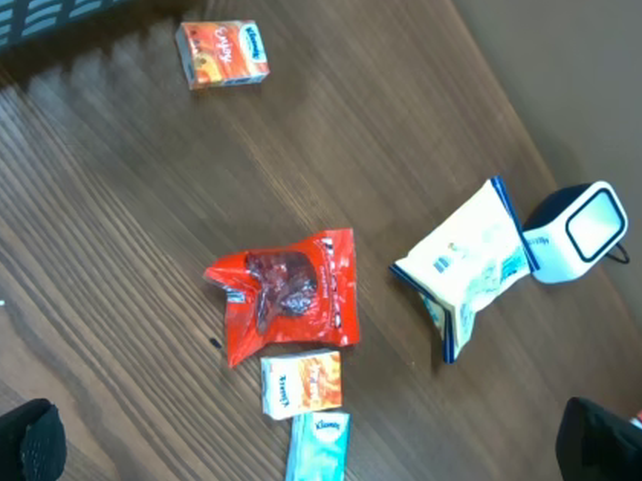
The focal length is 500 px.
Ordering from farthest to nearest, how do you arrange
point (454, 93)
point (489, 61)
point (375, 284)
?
point (489, 61), point (454, 93), point (375, 284)

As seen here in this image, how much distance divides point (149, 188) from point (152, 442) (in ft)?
0.685

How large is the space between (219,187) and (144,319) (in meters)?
0.134

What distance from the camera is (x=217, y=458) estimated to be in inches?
16.59

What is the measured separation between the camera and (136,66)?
0.423 metres

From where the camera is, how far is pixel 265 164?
47.9 centimetres

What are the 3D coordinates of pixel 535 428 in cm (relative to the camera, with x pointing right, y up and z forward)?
(28.1, -24.6, 64.5)

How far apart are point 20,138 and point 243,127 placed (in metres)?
0.187

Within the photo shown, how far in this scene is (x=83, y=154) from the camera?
0.392 metres

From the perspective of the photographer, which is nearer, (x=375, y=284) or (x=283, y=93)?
(x=283, y=93)

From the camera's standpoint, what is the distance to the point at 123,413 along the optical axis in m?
0.386

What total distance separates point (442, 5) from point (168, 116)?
0.405m

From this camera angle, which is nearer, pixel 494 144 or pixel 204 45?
pixel 204 45

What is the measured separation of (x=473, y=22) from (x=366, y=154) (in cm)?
27.3

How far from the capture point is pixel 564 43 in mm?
622

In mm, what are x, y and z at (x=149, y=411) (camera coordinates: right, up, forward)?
(-140, -139, 396)

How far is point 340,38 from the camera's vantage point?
54.6 cm

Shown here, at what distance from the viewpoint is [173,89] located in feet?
1.438

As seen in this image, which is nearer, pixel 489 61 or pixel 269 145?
pixel 269 145

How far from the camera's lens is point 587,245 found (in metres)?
0.635

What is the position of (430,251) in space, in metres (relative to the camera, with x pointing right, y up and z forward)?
(0.117, -0.012, 0.533)

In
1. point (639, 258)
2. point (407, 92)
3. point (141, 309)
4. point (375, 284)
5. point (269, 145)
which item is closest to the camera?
point (141, 309)

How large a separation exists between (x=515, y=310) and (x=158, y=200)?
47.3cm
